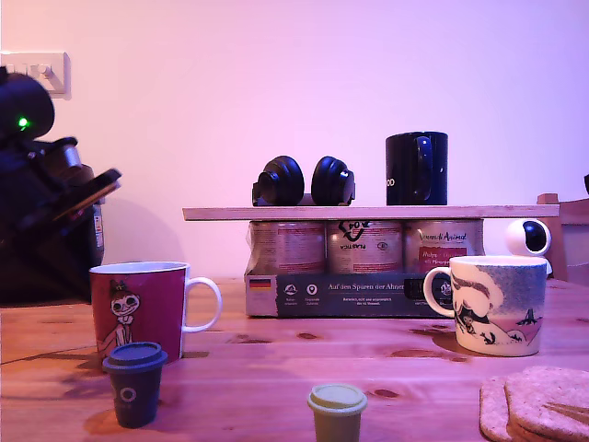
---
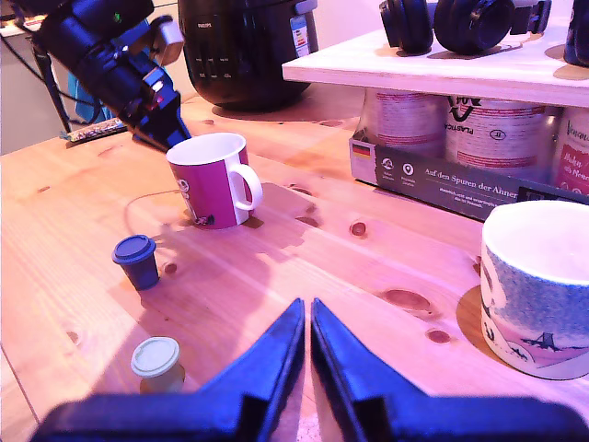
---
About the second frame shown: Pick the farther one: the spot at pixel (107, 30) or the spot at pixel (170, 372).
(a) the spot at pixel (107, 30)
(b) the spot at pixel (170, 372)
a
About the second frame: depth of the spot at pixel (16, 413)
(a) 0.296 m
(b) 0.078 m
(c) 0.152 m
a
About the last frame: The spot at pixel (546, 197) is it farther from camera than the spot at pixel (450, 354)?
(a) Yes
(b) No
a
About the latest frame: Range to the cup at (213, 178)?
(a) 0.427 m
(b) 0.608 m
a
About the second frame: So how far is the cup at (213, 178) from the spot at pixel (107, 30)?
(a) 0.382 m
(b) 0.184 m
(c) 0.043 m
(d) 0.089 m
b
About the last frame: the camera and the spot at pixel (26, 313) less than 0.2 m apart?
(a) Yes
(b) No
b
